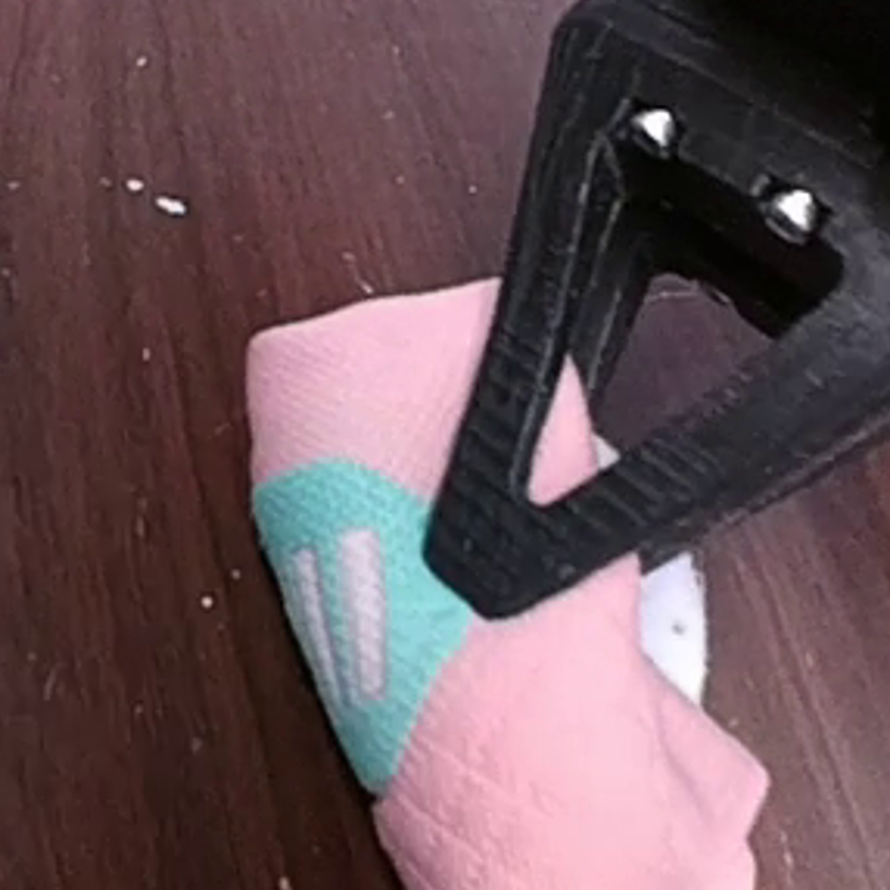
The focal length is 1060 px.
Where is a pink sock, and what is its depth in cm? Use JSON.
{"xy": [564, 807], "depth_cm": 11.8}
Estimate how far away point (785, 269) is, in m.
0.124
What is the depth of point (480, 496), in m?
0.130
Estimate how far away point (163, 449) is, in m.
0.158
